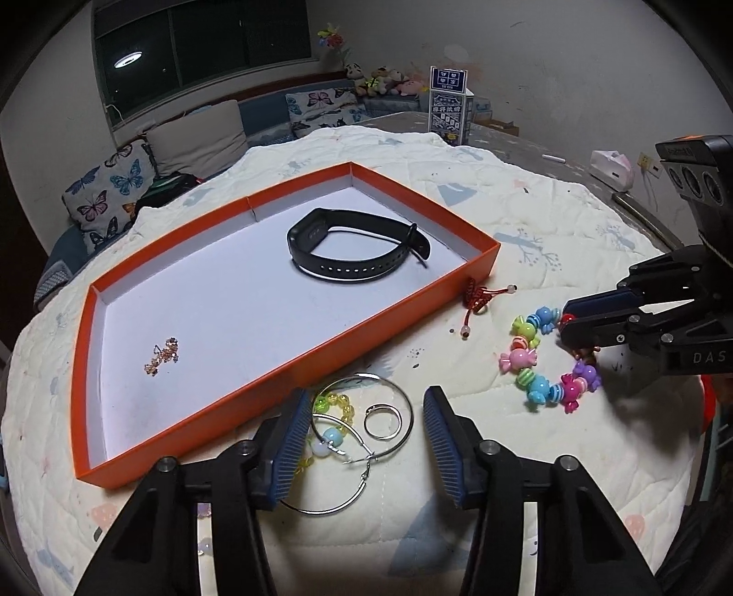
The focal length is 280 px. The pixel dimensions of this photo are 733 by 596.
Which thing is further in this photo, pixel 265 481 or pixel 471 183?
pixel 471 183

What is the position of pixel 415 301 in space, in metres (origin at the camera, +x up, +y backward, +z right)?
(0.008, -0.145, 0.025)

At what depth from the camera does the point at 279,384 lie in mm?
122

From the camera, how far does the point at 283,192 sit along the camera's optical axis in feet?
0.816

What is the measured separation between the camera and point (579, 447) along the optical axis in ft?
0.343

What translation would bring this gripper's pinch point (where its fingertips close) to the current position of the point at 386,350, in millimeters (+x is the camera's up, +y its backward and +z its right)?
(17, -25, 11)

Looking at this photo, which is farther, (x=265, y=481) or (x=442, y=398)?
(x=442, y=398)

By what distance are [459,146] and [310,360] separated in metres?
0.411

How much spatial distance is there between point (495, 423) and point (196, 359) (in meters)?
0.176

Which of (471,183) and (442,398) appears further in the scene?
(471,183)

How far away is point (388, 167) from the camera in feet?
1.014

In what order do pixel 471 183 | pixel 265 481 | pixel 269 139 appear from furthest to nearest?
pixel 269 139 → pixel 471 183 → pixel 265 481

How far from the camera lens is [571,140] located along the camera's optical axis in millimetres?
1134

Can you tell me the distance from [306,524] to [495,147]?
1.882ft

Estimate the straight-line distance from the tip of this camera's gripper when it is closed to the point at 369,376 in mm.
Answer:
16

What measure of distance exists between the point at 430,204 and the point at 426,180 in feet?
0.317

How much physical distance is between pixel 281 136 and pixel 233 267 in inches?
78.20

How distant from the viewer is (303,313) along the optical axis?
0.567 feet

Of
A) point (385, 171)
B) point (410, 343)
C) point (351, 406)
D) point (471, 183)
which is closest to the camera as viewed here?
point (351, 406)

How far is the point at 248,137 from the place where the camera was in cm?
150.4

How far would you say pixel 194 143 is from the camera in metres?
1.200

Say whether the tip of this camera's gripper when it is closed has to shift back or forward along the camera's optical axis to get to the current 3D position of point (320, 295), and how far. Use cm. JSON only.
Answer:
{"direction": "forward", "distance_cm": 5.1}

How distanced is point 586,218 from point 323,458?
13.41 inches

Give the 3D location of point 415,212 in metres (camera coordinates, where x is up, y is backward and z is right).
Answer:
(0.090, -0.227, 0.041)

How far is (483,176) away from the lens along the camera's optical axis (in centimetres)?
28.4

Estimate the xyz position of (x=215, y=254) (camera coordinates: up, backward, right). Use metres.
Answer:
(0.056, -0.220, -0.135)

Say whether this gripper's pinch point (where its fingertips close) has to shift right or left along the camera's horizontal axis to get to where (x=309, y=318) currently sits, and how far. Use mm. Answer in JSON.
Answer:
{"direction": "left", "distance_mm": 35}
